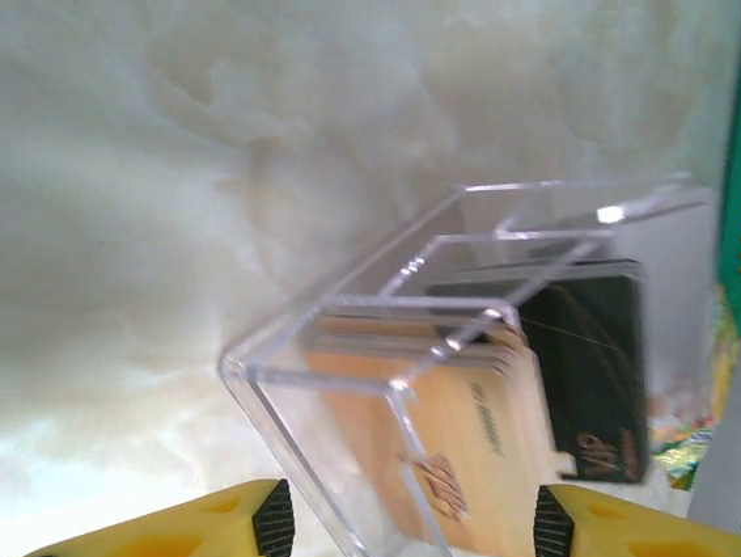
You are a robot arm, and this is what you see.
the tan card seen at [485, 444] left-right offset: right by 1.8 cm
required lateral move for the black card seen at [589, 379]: right
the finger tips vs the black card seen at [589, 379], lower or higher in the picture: lower
